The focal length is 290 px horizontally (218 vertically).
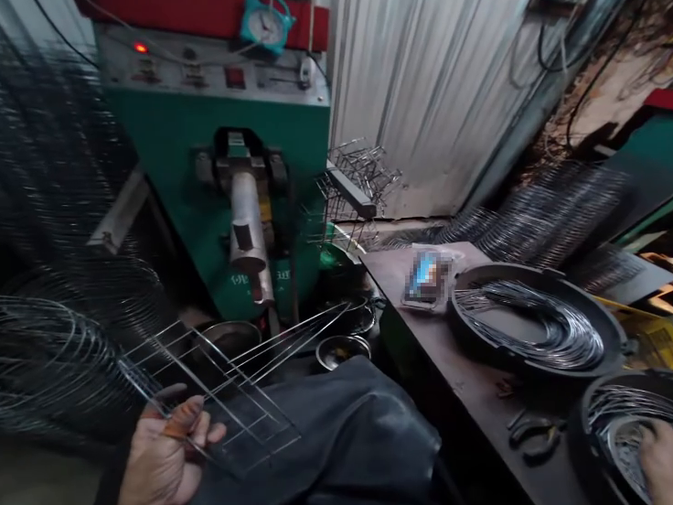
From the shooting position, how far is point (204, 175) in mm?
576

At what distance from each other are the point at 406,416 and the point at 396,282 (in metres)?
0.426

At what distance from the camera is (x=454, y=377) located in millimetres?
549

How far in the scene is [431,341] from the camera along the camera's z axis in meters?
0.619

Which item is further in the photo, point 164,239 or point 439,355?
point 164,239

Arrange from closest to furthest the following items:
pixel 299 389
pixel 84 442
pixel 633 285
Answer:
pixel 299 389 → pixel 84 442 → pixel 633 285

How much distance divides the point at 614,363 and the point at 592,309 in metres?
0.205

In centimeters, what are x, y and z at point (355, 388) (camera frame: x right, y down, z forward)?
(3.5, 32.2, 49.3)

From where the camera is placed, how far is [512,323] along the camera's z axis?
27.68 inches

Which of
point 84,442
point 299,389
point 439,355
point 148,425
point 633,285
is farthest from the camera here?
point 633,285

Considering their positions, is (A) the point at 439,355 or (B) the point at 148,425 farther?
(A) the point at 439,355

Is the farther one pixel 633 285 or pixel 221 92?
pixel 633 285

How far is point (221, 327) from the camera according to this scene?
42.20 inches

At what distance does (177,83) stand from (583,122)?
2124mm

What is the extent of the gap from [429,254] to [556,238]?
2.911ft

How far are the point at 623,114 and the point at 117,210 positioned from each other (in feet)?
9.087

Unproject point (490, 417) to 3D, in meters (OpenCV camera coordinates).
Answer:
(0.284, 0.404, 0.482)

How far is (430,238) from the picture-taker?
1689 millimetres

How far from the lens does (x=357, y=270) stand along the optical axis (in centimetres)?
103.8

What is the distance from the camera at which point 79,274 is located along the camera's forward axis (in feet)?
2.855

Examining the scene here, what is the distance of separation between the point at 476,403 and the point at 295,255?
602 mm

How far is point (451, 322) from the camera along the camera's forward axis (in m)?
0.675

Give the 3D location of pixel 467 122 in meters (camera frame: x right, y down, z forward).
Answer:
(0.603, -0.780, 1.324)
